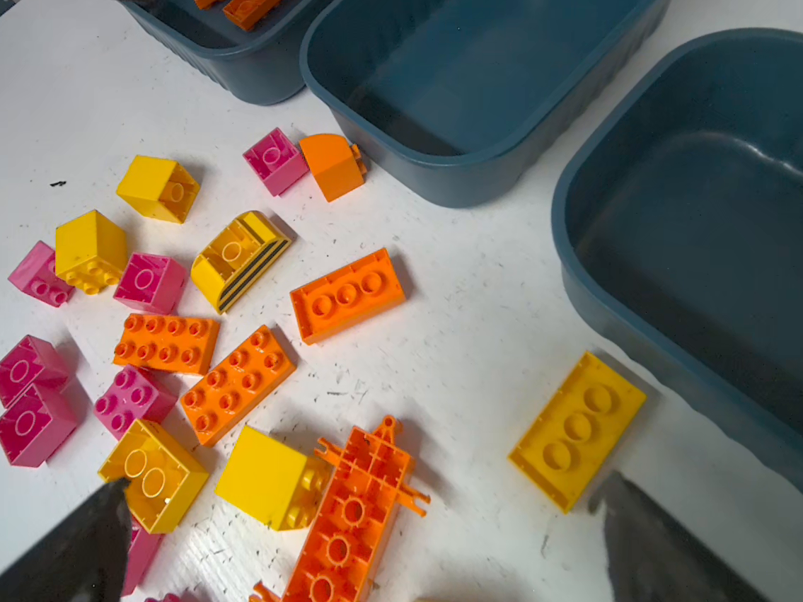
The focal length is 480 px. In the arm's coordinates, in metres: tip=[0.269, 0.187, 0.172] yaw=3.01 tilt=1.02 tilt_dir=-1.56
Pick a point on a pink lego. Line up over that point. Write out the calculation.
Pink lego: at (278, 164)
Going straight down, the gripper lands at: (443, 521)
Error right in the picture: about -0.092 m
Error up in the picture: about 0.202 m
Picture right, in the arm's axes = (cos(yaw), sin(yaw)) = (cos(3.01), sin(3.01)) = (-0.991, 0.131)
Picture up, in the arm's axes = (-sin(yaw), cos(yaw)) = (-0.131, -0.991)
Move = error right * picture right + error up * picture up = -0.092 * (-0.991, 0.131) + 0.202 * (-0.131, -0.991) = (0.065, -0.212) m
New position = tip + move = (0.269, 0.187) + (0.065, -0.212) = (0.334, -0.025) m
Length of the move = sqrt(0.065^2 + (-0.212)^2) = 0.222 m
Lined up to begin with (within 0.02 m)? 0.222 >= 0.02, so no
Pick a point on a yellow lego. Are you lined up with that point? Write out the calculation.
Yellow lego: at (579, 426)
Going straight down, the gripper lands at: (443, 521)
Error right in the picture: about 0.069 m
Error up in the picture: about 0.034 m
Picture right, in the arm's axes = (cos(yaw), sin(yaw)) = (cos(3.01), sin(3.01)) = (-0.991, 0.131)
Picture up, in the arm's axes = (-sin(yaw), cos(yaw)) = (-0.131, -0.991)
Move = error right * picture right + error up * picture up = 0.069 * (-0.991, 0.131) + 0.034 * (-0.131, -0.991) = (-0.073, -0.025) m
New position = tip + move = (0.269, 0.187) + (-0.073, -0.025) = (0.196, 0.162) m
Length of the move = sqrt((-0.073)^2 + (-0.025)^2) = 0.077 m
Lined up (within 0.02 m)? 0.077 >= 0.02, so no
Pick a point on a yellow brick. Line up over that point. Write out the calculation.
Yellow brick: at (160, 188)
Going straight down, the gripper lands at: (443, 521)
Error right in the picture: about -0.176 m
Error up in the picture: about 0.191 m
Picture right, in the arm's axes = (cos(yaw), sin(yaw)) = (cos(3.01), sin(3.01)) = (-0.991, 0.131)
Picture up, in the arm's axes = (-sin(yaw), cos(yaw)) = (-0.131, -0.991)
Move = error right * picture right + error up * picture up = -0.176 * (-0.991, 0.131) + 0.191 * (-0.131, -0.991) = (0.149, -0.212) m
New position = tip + move = (0.269, 0.187) + (0.149, -0.212) = (0.418, -0.025) m
Length of the move = sqrt(0.149^2 + (-0.212)^2) = 0.259 m
Lined up to begin with (within 0.02 m)? 0.259 >= 0.02, so no
